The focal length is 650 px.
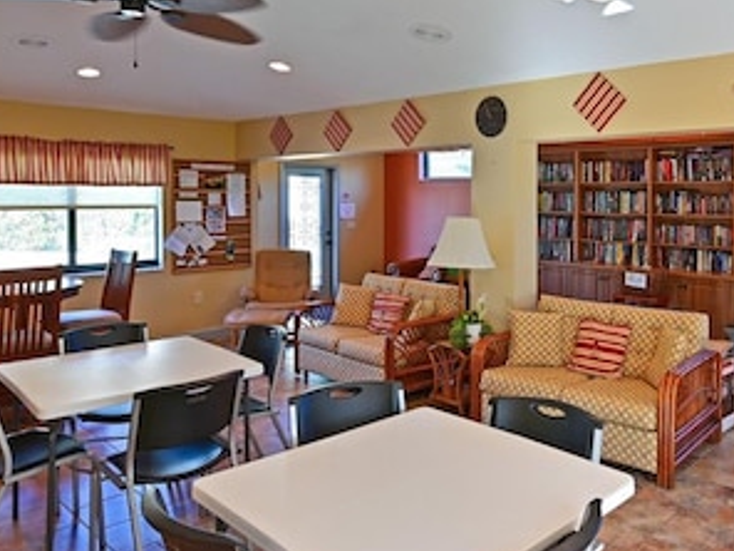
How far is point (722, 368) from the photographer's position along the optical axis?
3.84 meters

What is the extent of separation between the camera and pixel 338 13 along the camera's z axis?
12.1 ft

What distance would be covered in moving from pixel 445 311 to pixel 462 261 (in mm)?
914

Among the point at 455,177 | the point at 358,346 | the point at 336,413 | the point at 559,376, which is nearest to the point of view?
the point at 336,413

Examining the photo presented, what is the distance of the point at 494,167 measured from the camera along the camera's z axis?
464 centimetres

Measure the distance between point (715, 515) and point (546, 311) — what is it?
1.71 meters

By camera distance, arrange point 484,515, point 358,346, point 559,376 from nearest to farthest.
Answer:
1. point 484,515
2. point 559,376
3. point 358,346

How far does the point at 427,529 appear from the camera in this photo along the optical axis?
1.68m

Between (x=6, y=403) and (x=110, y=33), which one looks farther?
(x=6, y=403)

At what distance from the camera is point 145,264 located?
706cm

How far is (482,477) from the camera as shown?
6.44 ft

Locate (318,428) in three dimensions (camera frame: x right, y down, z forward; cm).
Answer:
(-15, 56, 261)

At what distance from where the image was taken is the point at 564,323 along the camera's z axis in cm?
416

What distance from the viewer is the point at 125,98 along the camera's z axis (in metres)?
6.18

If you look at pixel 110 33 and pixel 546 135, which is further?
pixel 546 135

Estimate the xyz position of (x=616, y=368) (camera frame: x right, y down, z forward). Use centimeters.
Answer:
(155, 57, 384)

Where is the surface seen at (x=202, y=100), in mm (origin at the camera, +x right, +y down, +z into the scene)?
(-1479, -1669, 6264)

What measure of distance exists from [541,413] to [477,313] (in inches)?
88.2

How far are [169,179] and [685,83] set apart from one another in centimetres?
524

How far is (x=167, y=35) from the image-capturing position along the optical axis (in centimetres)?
444

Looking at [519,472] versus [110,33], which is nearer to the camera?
[519,472]

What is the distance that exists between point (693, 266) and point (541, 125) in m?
2.91

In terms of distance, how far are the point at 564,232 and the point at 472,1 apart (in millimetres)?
4541
